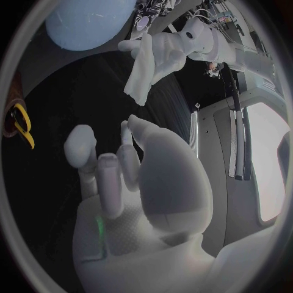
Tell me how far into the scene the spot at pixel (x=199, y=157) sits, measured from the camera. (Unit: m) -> 1.418 m
